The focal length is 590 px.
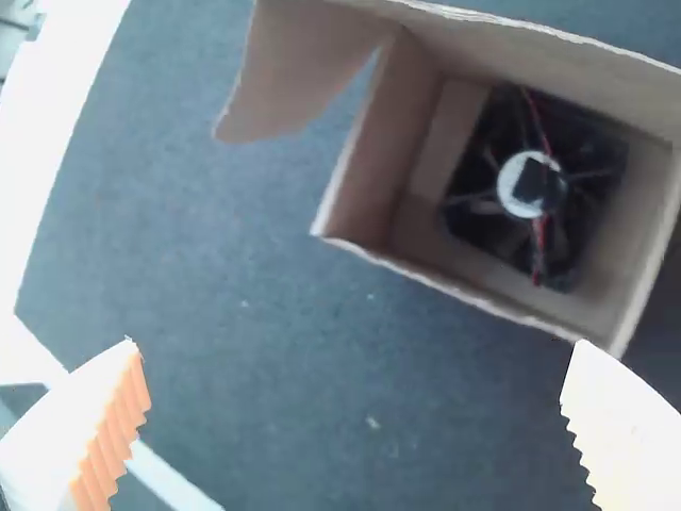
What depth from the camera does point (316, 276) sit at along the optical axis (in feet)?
1.327

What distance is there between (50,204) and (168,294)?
205 mm

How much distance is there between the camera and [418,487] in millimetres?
364

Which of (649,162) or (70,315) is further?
(70,315)

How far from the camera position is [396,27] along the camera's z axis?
289 mm

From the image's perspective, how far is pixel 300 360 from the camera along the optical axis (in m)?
0.405

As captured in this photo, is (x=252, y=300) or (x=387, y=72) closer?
(x=387, y=72)

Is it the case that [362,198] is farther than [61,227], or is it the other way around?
[61,227]

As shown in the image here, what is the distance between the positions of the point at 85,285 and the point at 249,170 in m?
0.209

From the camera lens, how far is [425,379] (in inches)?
14.51

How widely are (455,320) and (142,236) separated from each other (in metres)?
0.275

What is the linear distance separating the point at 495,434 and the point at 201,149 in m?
0.311

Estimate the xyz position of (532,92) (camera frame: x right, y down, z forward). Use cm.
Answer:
(10.9, -10.5, 31.9)

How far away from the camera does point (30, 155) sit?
1.857 ft

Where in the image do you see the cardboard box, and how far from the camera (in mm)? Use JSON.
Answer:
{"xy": [375, 181], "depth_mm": 335}

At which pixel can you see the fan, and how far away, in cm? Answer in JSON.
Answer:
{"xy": [529, 198], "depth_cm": 31.5}

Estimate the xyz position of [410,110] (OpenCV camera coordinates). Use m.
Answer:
(0.037, -0.095, 0.340)

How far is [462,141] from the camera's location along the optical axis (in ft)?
1.197

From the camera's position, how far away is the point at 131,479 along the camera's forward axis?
18.61 inches
